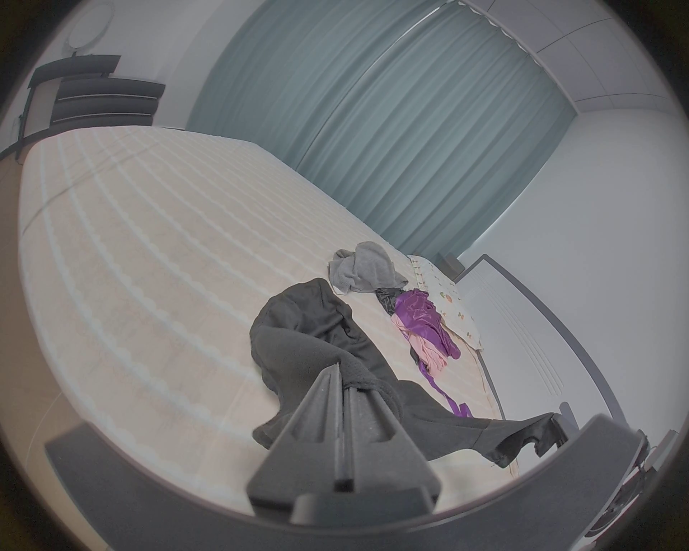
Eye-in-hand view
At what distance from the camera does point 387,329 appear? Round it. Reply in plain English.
The depth is 0.5 meters.
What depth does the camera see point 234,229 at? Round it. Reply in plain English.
Depth: 0.4 meters.
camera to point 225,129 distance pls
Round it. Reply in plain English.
Estimated at 1.4 meters.
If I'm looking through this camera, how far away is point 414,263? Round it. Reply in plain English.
It's 1.3 meters away.
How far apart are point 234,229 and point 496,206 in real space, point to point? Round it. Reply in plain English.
Looks like 1.9 meters.
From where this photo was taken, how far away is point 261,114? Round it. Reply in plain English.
1.3 meters or so.
